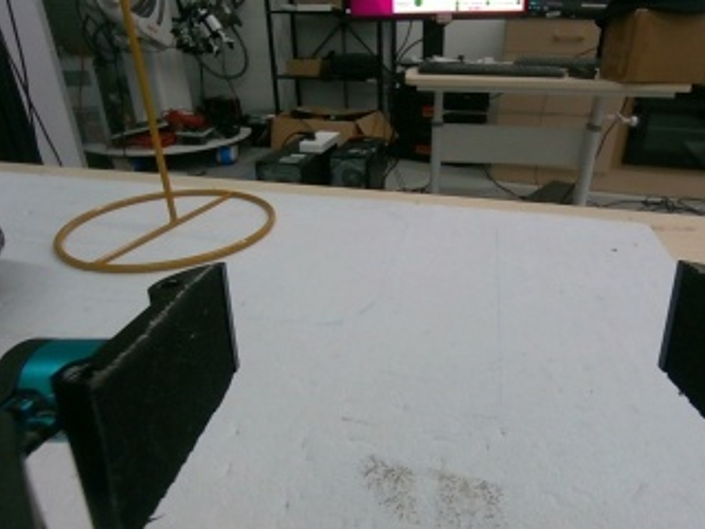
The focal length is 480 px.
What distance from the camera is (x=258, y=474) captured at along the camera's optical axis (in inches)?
7.03

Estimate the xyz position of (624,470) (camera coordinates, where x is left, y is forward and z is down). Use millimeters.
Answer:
(-101, 169, 77)

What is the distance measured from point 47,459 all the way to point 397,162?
274.5cm

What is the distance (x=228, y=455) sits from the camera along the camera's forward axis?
0.188 meters

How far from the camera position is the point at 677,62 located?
1.188 m

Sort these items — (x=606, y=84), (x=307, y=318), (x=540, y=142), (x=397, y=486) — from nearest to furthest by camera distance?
(x=397, y=486) → (x=307, y=318) → (x=606, y=84) → (x=540, y=142)

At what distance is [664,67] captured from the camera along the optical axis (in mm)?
1191

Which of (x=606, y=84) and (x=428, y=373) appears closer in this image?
(x=428, y=373)

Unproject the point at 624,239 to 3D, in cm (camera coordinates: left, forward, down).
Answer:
(-20.9, 34.9, -1.9)

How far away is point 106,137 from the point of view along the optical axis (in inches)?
100.72

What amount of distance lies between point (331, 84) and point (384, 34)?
0.529 m

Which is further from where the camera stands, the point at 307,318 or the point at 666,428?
the point at 307,318

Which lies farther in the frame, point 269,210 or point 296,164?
point 296,164

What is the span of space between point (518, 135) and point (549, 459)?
5.770ft

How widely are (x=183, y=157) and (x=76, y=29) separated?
2.535 feet

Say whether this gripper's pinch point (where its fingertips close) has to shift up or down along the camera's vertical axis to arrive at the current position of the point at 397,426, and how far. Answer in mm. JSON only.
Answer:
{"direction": "down", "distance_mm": 60}

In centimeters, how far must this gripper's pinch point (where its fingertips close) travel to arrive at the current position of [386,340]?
14.1

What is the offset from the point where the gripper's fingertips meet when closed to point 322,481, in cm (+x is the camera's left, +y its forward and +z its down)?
(3.0, 6.3, 7.2)

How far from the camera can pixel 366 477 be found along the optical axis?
17.5 cm

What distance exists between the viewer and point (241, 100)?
3302 mm

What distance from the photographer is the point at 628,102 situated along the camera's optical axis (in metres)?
2.169

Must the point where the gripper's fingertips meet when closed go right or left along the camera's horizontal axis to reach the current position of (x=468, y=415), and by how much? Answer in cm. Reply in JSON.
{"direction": "right", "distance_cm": 3.0}

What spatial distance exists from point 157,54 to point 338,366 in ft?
9.506

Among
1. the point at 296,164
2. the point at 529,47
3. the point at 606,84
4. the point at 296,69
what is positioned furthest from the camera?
the point at 296,69

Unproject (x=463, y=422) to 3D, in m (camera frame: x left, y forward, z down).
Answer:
(-0.046, 0.196, 0.066)

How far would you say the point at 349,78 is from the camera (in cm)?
292.9

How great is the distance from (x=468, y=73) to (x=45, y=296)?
136.0cm
